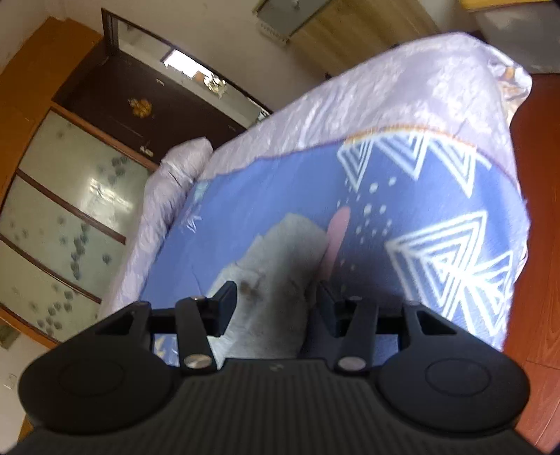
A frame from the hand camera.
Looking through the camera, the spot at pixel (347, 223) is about 17.7cm away.
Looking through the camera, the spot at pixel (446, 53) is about 16.1cm away.
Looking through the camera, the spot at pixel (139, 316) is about 7.5cm away.
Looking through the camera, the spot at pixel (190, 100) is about 206.7cm away.
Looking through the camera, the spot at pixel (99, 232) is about 186.2cm away.
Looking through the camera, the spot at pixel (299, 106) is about 37.6cm away.
